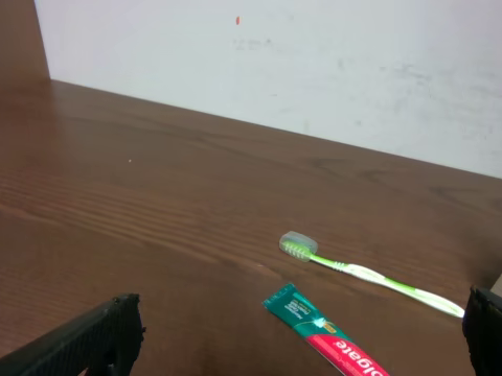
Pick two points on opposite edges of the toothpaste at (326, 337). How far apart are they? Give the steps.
Actual span ≈ 2.2 cm
Edge pixels: (316, 348), (336, 327)
Span in the image = √((336 − 316)² + (348 − 327)²) = 29 px
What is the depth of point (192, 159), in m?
0.489
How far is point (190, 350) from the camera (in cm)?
25.1
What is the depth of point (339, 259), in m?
0.362
